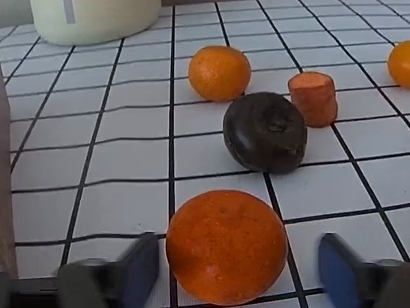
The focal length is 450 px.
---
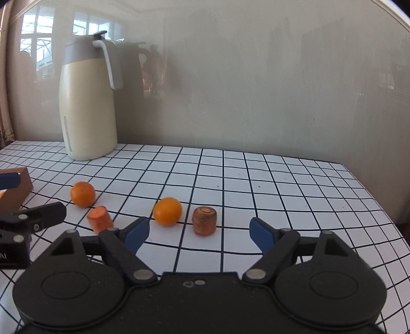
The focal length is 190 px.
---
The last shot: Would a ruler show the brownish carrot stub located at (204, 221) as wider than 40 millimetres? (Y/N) N
